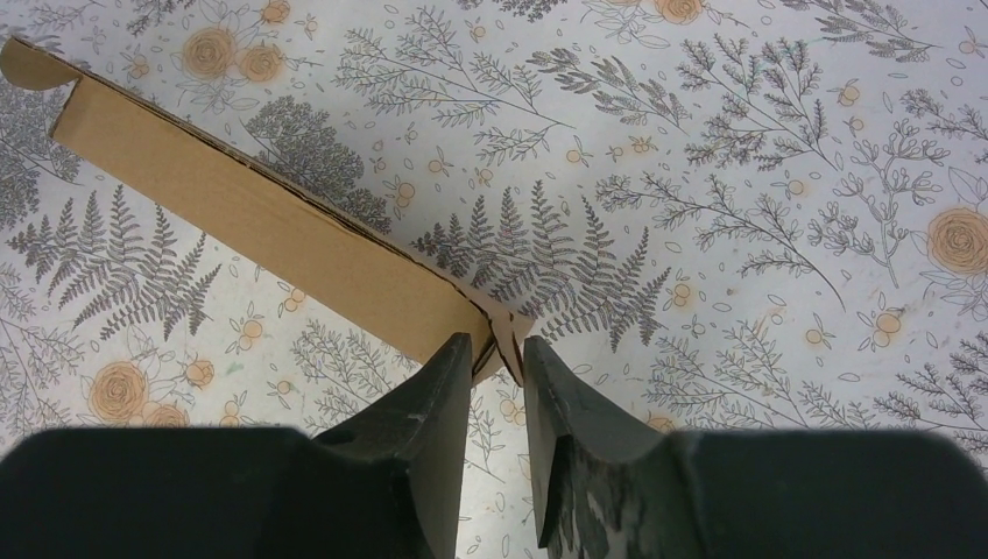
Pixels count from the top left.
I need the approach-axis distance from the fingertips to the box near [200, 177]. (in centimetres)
7.0 cm
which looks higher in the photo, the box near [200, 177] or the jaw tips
the box near [200, 177]
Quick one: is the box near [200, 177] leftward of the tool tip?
yes
